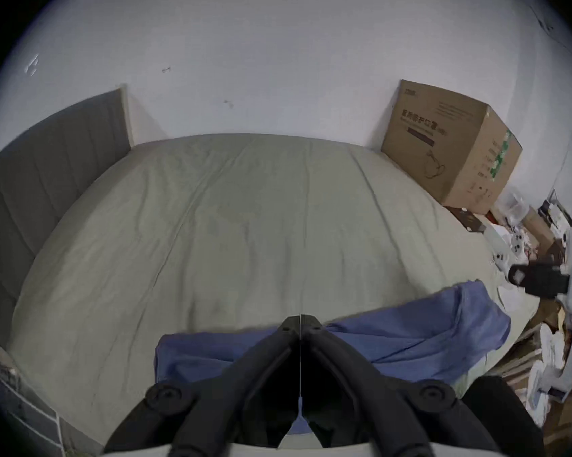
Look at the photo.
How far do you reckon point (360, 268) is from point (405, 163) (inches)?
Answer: Looks like 32.9 inches.
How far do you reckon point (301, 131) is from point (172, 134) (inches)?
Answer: Looks like 28.1 inches.
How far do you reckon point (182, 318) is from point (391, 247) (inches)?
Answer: Looks like 17.2 inches.
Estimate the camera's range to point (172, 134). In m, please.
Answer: Estimated at 0.866 metres.
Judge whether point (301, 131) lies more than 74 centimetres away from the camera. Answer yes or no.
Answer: Yes
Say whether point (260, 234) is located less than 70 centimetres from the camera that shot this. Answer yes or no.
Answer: Yes
